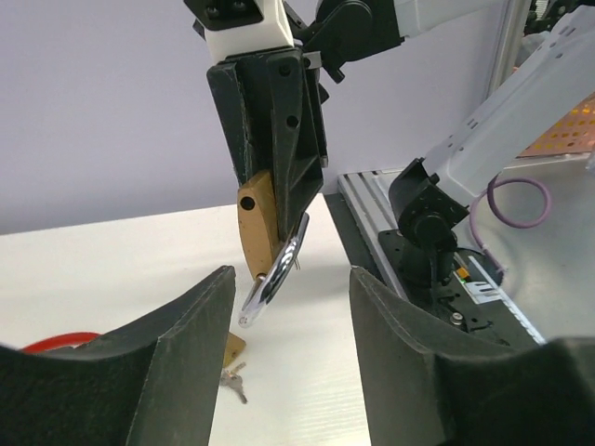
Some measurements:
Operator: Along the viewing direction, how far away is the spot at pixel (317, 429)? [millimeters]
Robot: ~333 mm
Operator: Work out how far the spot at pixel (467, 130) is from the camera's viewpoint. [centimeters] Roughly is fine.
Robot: ~37 cm
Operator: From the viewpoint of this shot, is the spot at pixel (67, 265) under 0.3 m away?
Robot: Nope
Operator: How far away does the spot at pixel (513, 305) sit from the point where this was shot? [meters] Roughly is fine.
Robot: ~0.43 m
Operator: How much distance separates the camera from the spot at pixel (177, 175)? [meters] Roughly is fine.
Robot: ~0.70 m
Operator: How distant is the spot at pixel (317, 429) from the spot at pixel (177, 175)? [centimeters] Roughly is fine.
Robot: ~53 cm
